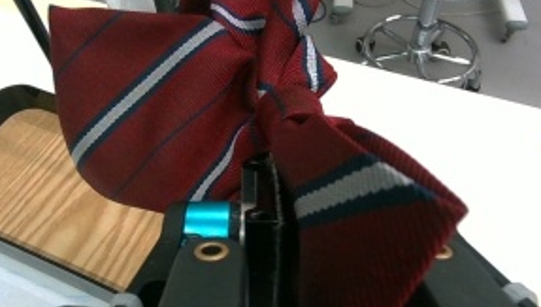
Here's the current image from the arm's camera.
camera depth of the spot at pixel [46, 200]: 0.24 m
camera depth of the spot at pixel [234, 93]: 0.11 m
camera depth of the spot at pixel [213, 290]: 0.06 m
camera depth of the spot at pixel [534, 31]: 1.49 m
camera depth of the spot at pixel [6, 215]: 0.23 m
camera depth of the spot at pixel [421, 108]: 0.32 m
